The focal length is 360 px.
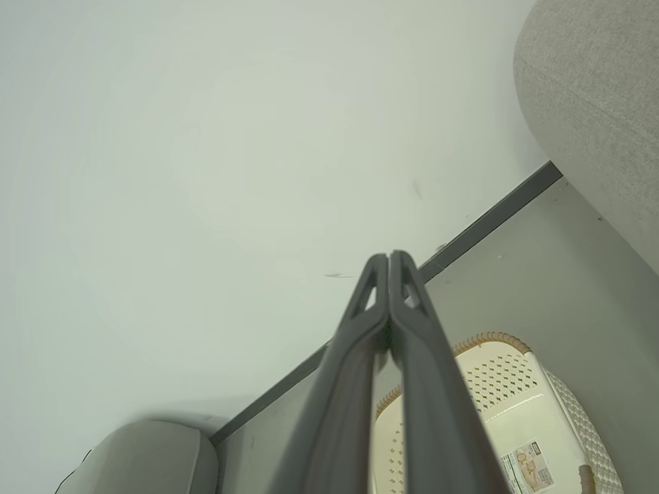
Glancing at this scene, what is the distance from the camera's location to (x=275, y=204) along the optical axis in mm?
642

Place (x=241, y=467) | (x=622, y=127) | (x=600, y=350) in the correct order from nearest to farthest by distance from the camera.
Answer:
(x=622, y=127) → (x=600, y=350) → (x=241, y=467)

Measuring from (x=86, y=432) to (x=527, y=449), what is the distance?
109.8cm

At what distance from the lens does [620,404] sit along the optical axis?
0.373 metres

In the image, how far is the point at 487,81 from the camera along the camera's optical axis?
1.619 ft

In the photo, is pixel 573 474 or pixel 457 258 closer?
pixel 573 474

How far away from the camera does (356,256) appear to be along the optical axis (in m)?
0.733

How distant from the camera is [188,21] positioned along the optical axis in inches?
17.59

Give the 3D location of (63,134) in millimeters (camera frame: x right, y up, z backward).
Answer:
(-368, 156, -546)

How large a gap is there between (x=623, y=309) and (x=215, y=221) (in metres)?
0.622

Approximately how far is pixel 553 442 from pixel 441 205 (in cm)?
39.9

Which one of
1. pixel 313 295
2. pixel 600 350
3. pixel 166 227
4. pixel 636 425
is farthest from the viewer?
pixel 313 295

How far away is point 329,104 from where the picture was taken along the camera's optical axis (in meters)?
0.518

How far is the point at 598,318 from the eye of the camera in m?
0.430

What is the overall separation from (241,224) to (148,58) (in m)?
0.284

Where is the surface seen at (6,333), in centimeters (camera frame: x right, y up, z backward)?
(-65.6, -17.6, -80.0)

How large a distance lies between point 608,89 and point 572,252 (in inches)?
14.36

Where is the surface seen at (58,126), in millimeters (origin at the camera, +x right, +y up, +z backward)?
(-368, 164, -536)

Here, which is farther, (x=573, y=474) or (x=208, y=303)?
(x=208, y=303)

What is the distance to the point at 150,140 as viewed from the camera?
55.7 centimetres

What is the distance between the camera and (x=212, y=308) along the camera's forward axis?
83.8 cm

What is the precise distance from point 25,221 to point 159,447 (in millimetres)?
657

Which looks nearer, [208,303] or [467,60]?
[467,60]
